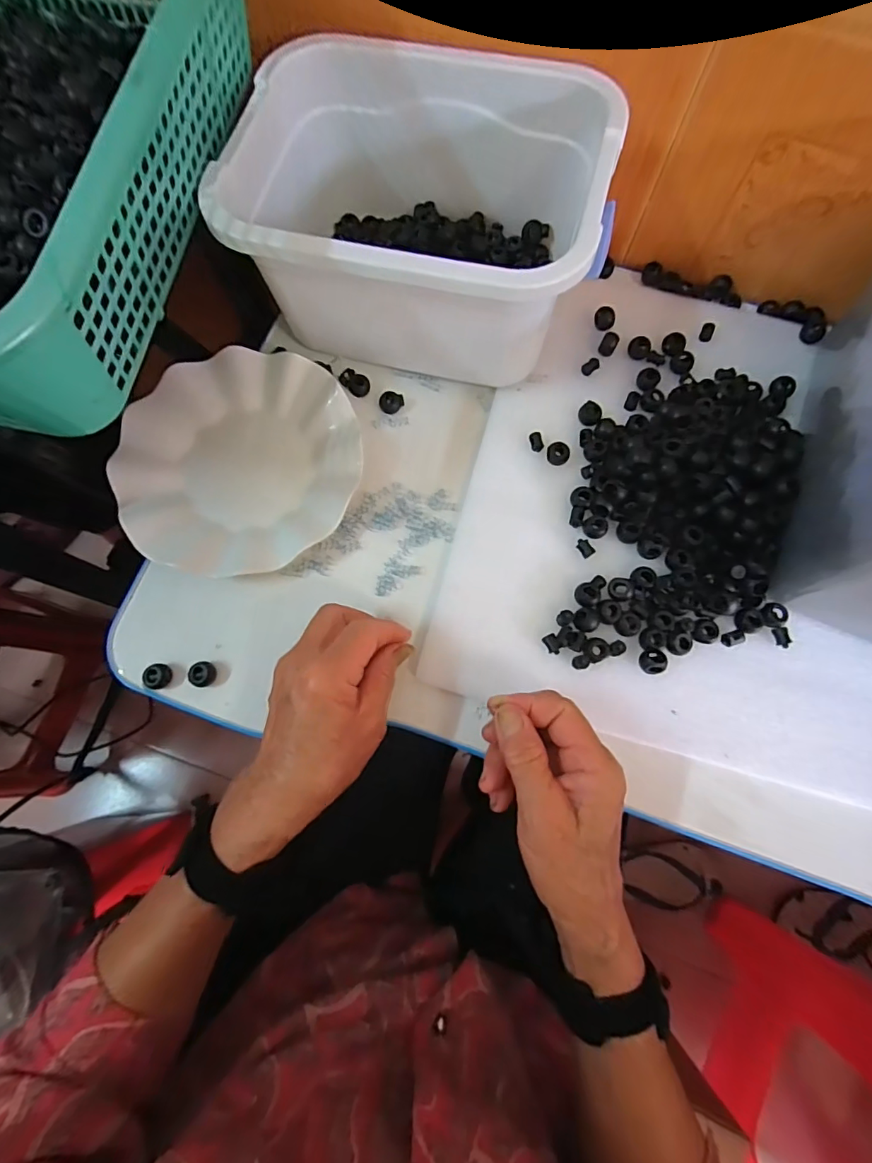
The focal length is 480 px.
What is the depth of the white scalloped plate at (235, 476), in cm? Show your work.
Edge pixels: (107, 463), (363, 461)
True size ≈ 19.3 cm
Size in the image = √((363 − 107)² + (463 − 461)²) = 256 px
Depth = focal length × true size / size in the image = 480 × 19.3 / 256 = 36.2 cm
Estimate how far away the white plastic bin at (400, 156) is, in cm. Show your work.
Edge pixels: (204, 172), (597, 252)
True size ≈ 29.3 cm
Size in the image = √((597 − 204)² + (252 − 172)²) = 401 px
Depth = focal length × true size / size in the image = 480 × 29.3 / 401 = 35.1 cm
